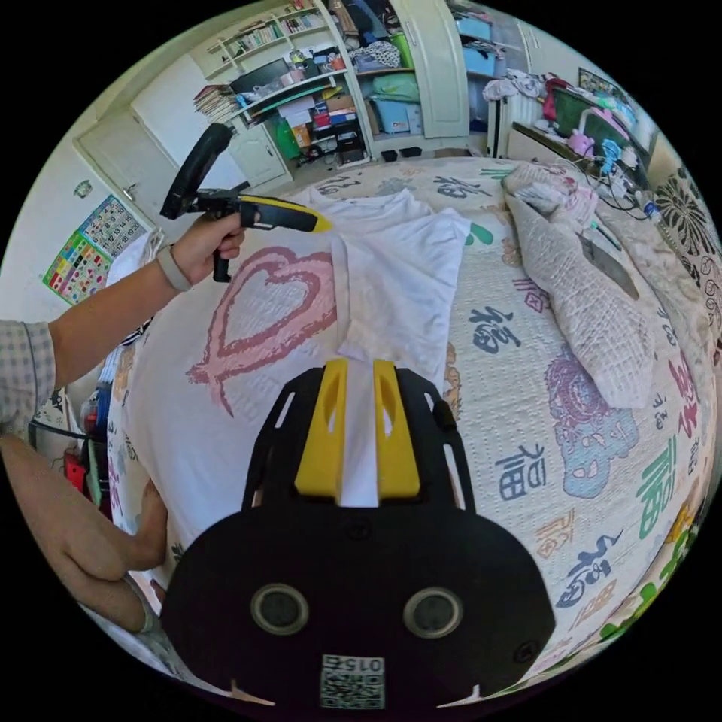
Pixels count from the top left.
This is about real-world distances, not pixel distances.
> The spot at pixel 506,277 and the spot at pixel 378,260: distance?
16.2 centimeters
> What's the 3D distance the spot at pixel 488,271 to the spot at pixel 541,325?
9.0 centimeters
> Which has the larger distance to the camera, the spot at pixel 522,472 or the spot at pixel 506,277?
The spot at pixel 506,277
